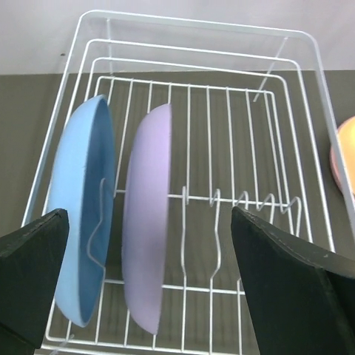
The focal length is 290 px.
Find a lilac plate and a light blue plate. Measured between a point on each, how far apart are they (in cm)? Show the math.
Lilac plate: at (146, 222), depth ≈ 17.7 cm
Light blue plate: at (80, 214), depth ≈ 17.5 cm
Offset across the image ≈ 4.1 cm
Depth offset = 17.7 - 17.5 = 0.2 cm
Total distance = √(offset across the image² + depth offset²) = √(4.1² + 0.2²) = 4.1 cm
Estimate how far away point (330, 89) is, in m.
0.487
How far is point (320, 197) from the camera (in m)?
0.398
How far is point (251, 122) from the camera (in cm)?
44.5
